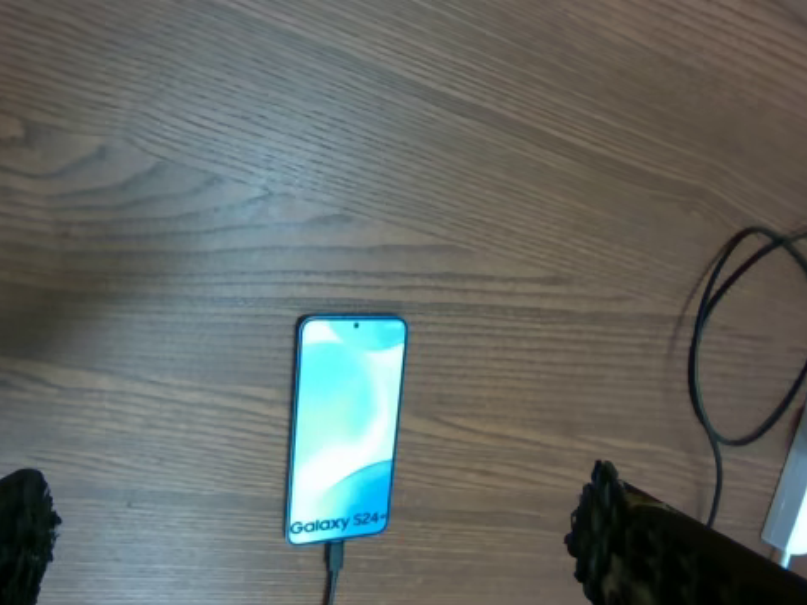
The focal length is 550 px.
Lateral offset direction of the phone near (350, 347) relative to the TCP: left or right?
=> right
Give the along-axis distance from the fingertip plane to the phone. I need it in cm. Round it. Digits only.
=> 24
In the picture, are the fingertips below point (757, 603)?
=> no
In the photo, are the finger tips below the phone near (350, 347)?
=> yes
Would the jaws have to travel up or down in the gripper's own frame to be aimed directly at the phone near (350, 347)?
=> down
